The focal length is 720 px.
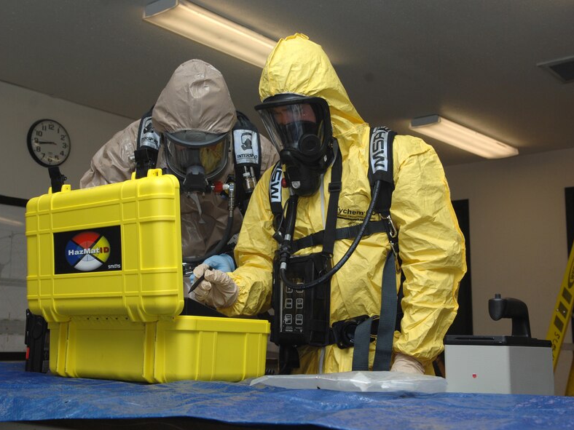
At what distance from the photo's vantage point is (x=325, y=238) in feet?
6.61

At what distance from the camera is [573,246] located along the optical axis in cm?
485

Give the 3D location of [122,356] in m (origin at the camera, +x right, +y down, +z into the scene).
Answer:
(-0.41, 0.35, 1.81)

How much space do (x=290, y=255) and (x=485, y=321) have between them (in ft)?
17.2

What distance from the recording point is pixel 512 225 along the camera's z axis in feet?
22.5

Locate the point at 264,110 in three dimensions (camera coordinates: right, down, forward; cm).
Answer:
(-6, -30, 210)

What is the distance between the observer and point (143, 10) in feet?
12.9

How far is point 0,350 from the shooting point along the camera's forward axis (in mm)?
5028

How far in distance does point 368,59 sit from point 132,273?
313 centimetres

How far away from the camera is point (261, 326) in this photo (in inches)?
75.8

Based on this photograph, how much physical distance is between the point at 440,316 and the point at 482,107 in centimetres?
379

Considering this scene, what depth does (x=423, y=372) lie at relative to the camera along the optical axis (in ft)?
6.39

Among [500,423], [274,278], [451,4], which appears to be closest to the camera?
[500,423]

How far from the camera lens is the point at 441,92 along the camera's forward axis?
5.08 m

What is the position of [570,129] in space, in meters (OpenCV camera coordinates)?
(2.34, -0.71, 5.97)

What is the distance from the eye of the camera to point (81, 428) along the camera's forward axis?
142 centimetres

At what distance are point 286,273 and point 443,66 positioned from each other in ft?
9.63

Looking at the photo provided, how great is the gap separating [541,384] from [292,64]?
1.11m

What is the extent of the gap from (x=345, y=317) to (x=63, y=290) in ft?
2.49

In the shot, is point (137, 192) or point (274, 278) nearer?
point (137, 192)

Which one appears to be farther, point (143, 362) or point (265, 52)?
point (265, 52)

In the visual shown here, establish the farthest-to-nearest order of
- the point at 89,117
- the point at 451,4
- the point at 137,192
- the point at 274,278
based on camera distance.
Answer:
the point at 89,117 → the point at 451,4 → the point at 274,278 → the point at 137,192

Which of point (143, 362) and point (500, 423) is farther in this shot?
point (143, 362)
